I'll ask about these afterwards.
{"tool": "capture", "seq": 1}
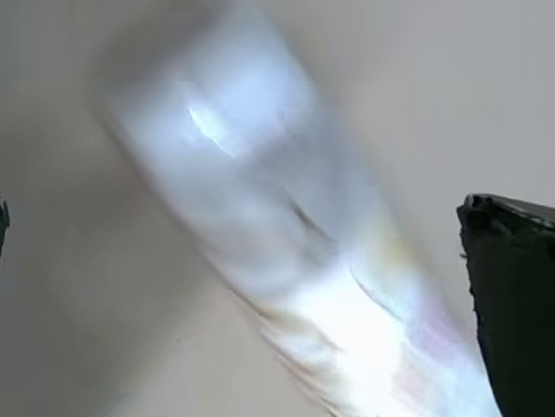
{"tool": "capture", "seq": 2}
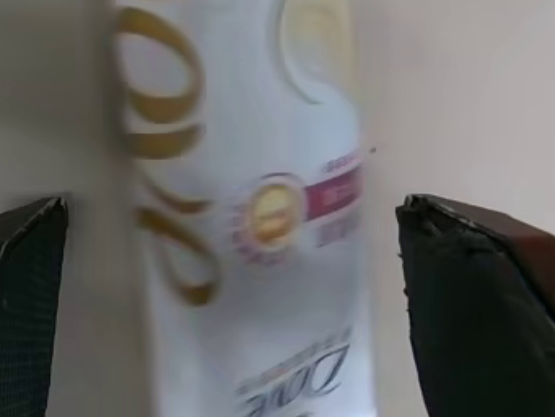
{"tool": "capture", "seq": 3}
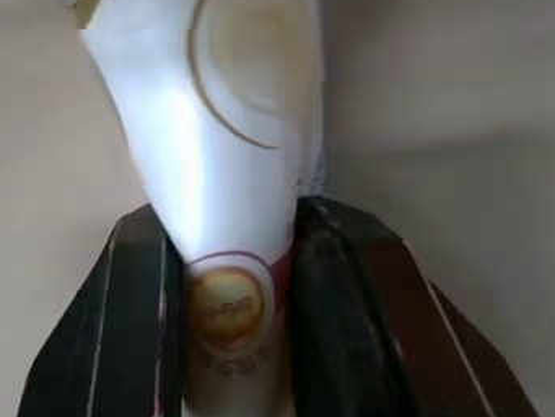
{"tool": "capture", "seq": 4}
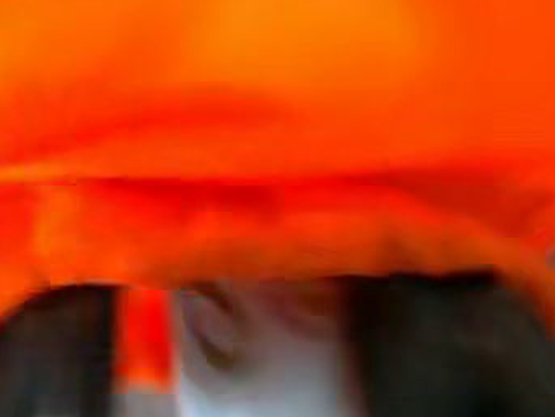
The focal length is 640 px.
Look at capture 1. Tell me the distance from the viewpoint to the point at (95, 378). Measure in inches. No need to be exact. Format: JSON {"value_in": 5}
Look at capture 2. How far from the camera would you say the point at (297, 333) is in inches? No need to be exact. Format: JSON {"value_in": 5}
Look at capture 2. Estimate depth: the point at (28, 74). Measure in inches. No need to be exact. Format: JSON {"value_in": 4}
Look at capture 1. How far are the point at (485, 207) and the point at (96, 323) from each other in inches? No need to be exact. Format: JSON {"value_in": 3}
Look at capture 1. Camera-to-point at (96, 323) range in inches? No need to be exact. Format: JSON {"value_in": 5}
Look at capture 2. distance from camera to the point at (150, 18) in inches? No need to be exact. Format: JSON {"value_in": 4}
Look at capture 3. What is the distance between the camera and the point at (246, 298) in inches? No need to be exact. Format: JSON {"value_in": 3}
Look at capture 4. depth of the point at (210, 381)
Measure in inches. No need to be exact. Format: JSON {"value_in": 3}
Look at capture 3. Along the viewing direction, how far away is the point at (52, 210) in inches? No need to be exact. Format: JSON {"value_in": 4}
